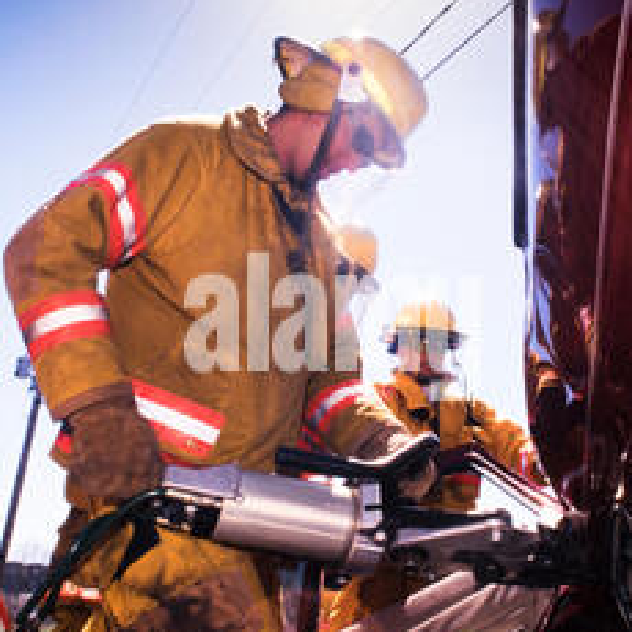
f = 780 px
1. Could you estimate how far the metal cylinder of hydraulic tool is from the camera?
A. 180.0 cm
B. 282.7 cm
C. 114.6 cm
C.
2. Could you estimate how far the firefighter at (199, 375) is from the camera?
A. 238.3 cm
B. 139.9 cm
B.
3. Could you estimate how far the protective glove at (114, 452) is from the camera?
A. 117.6 cm
B. 81.8 cm
A.
